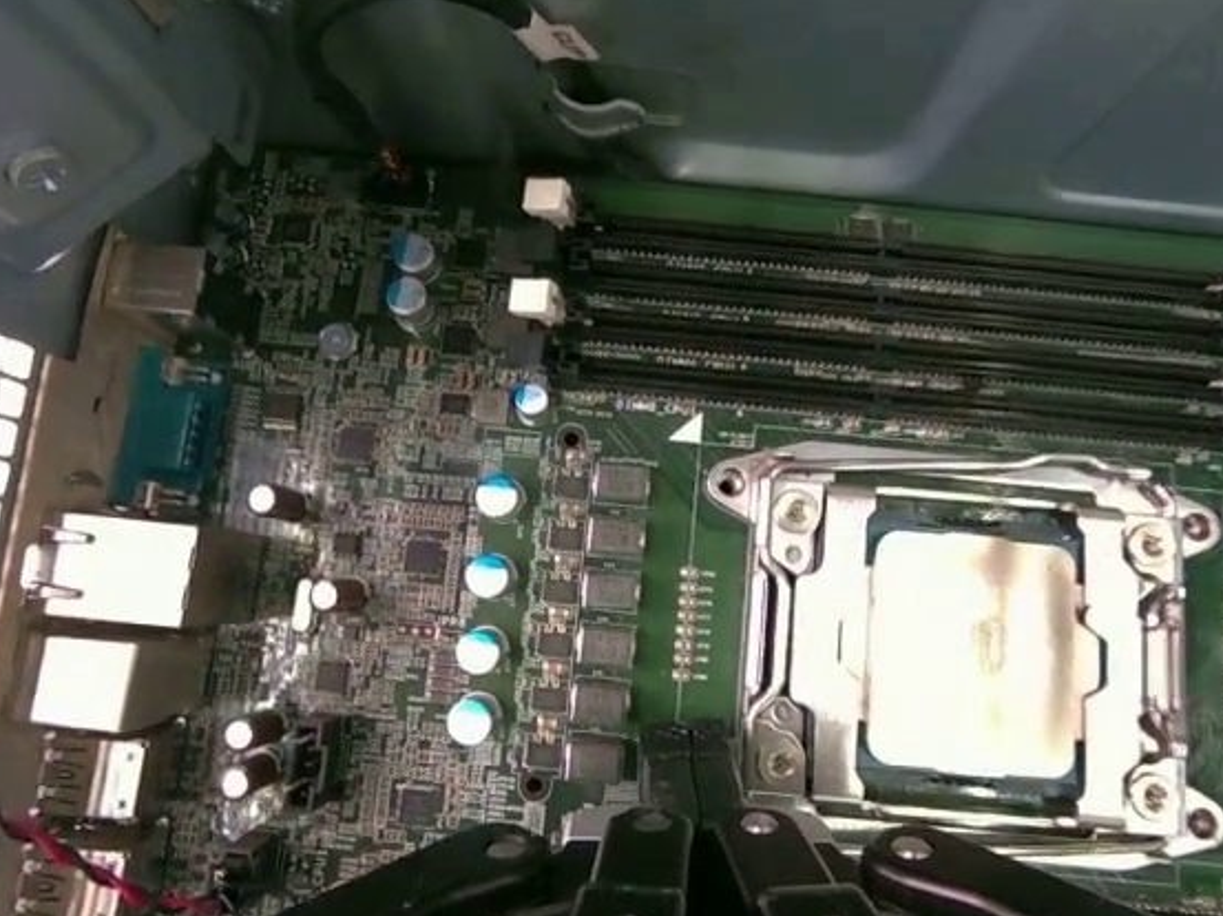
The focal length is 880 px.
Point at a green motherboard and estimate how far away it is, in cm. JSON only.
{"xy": [388, 428], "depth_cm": 17.6}
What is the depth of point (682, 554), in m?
0.172
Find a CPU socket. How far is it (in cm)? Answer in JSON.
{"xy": [963, 644], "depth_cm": 16.2}
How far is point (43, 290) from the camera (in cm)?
14.0
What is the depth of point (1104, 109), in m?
0.149
